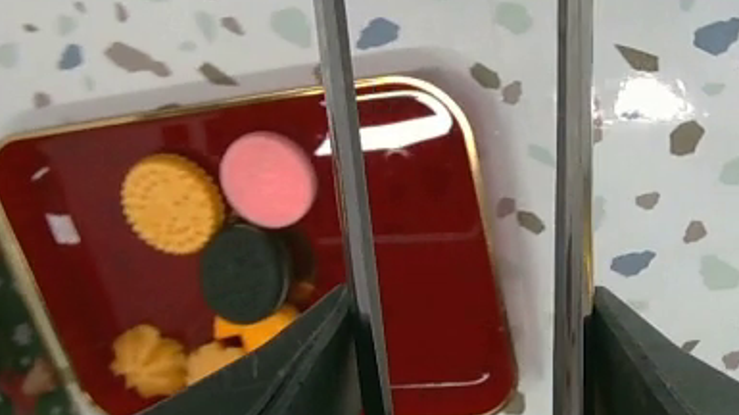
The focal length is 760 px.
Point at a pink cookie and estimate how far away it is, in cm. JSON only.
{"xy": [269, 183], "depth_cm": 33.9}
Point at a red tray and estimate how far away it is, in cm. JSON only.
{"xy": [104, 283], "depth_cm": 38.8}
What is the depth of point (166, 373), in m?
0.395
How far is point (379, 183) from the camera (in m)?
0.336
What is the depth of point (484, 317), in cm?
35.5
